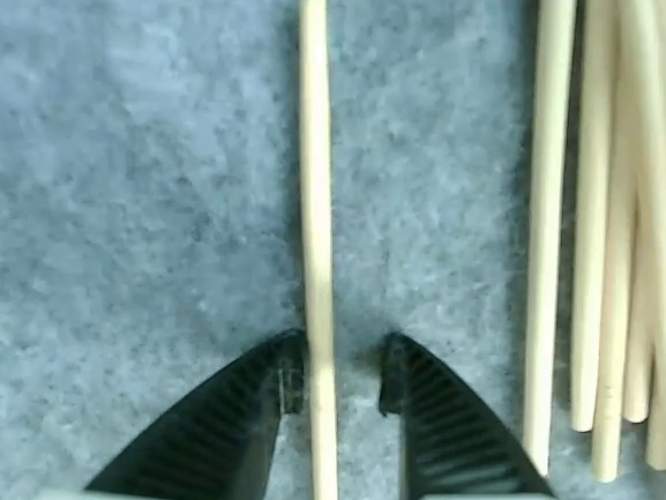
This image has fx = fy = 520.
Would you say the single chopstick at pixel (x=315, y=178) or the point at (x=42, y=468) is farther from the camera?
point at (x=42, y=468)
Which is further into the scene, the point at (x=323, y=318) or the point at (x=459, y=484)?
point at (x=323, y=318)
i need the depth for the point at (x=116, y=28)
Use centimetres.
9.6
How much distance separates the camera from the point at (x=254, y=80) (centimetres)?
10.0
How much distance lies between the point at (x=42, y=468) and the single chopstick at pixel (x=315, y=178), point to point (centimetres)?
9.8
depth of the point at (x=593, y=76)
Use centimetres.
9.9
